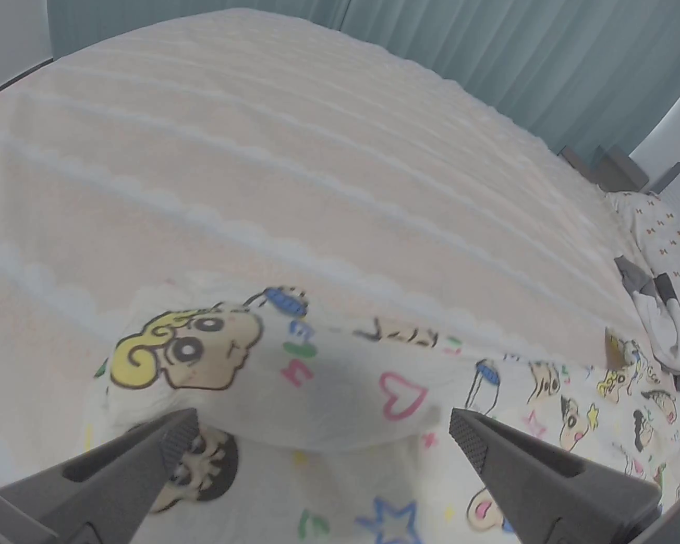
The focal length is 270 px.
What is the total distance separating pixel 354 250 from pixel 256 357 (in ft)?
0.30

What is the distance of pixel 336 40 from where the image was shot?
601 millimetres

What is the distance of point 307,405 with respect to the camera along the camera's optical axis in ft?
0.32

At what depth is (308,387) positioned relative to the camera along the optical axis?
102 millimetres

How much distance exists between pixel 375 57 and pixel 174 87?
1.990ft

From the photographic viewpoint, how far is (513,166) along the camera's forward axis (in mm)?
426

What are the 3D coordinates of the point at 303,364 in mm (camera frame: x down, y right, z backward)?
(38, -15, -107)

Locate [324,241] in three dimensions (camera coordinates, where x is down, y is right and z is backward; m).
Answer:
(-0.019, -0.009, -0.162)

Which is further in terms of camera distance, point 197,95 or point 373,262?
point 197,95

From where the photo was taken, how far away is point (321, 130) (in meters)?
0.24

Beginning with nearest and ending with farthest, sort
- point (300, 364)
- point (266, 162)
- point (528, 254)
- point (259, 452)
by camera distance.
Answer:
1. point (259, 452)
2. point (300, 364)
3. point (266, 162)
4. point (528, 254)

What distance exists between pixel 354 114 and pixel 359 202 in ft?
0.55

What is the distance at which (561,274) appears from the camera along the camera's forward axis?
10.60 inches

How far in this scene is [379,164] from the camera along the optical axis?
0.792ft

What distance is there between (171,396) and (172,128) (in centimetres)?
20.3

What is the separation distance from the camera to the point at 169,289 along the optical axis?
106 millimetres

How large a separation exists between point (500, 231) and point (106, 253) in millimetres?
322

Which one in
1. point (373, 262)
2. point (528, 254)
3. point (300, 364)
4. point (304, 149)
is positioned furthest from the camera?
point (528, 254)

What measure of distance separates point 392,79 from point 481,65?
815 mm

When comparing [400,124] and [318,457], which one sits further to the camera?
[400,124]

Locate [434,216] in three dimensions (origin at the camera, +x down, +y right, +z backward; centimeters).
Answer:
(-4.8, 8.1, -22.3)

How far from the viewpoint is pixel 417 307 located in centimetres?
15.6

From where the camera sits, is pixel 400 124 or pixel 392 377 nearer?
pixel 392 377
